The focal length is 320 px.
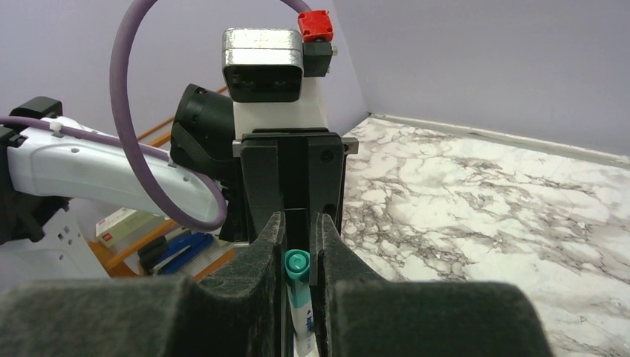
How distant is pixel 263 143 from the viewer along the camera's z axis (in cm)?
17.9

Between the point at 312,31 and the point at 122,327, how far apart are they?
17.1 centimetres

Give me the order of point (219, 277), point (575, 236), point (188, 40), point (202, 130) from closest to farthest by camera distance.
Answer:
point (219, 277), point (202, 130), point (575, 236), point (188, 40)

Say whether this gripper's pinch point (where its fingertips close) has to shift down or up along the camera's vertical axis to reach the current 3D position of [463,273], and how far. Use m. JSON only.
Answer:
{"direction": "down", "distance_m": 0.112}

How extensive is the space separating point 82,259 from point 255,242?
370mm

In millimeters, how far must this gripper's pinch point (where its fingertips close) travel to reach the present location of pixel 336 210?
48

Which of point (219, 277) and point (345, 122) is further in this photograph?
point (345, 122)

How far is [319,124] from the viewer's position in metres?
0.193

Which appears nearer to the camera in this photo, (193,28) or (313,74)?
(313,74)

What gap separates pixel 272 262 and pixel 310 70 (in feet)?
0.408

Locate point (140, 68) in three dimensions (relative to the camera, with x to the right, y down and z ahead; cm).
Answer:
(-35.5, -22.6, 64.1)

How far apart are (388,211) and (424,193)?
75 millimetres

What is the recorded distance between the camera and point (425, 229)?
1.757 feet

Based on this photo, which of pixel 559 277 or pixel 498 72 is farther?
pixel 498 72

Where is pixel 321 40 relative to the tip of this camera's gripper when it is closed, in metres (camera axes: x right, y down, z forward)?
(0.009, -0.095, 0.027)

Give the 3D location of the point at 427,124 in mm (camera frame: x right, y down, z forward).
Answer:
(261, -133, 763)

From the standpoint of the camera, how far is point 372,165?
0.723m

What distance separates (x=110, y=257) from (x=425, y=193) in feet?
1.874

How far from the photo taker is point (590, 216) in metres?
0.445

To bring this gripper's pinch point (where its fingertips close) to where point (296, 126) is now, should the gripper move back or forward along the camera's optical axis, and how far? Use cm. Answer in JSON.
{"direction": "forward", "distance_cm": 4.1}

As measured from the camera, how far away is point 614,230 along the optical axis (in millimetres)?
420

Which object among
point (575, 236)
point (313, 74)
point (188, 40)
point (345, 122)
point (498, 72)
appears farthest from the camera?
point (345, 122)

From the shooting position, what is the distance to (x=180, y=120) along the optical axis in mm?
246

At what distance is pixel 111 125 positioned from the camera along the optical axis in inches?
25.15

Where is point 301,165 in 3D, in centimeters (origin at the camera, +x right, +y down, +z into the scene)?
(-0.9, -0.9, 18.8)

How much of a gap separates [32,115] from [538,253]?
59.8 centimetres

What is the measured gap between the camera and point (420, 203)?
584 millimetres
